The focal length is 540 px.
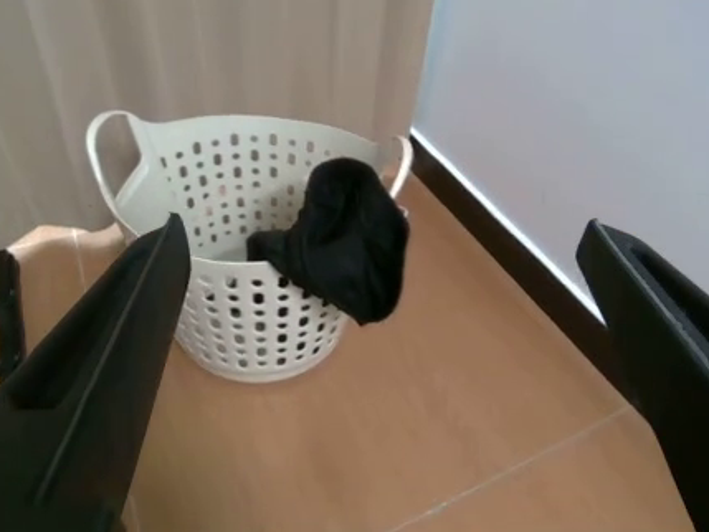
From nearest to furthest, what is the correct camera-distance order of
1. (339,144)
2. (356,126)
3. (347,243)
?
(347,243)
(339,144)
(356,126)

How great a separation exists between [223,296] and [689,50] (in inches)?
27.87

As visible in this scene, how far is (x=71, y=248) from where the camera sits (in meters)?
1.142

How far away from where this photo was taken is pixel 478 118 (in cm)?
114.9

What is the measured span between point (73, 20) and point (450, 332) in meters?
0.861

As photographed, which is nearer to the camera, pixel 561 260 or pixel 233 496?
pixel 233 496

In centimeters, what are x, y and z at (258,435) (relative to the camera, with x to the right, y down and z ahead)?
(-15.6, 27.6, 87.2)

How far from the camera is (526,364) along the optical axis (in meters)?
1.017

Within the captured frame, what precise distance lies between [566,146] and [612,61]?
0.163 m

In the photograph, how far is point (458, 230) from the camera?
1279 mm

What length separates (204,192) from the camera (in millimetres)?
992

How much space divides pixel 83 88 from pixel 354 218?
1.968 ft

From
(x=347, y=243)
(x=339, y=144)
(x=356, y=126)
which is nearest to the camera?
(x=347, y=243)

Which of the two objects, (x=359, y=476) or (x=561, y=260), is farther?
(x=561, y=260)

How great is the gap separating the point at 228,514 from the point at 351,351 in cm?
35.1

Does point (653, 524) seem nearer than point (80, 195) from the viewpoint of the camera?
Yes

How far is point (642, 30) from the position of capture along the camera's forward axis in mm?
774

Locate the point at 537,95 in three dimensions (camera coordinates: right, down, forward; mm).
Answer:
(333, -310, 982)

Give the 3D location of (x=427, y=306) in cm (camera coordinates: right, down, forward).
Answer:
(14.7, 8.3, 109.8)

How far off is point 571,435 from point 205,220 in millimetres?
760

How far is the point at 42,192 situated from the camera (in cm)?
106.8

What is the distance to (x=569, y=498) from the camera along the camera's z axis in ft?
2.760

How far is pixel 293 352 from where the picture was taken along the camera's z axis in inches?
33.95
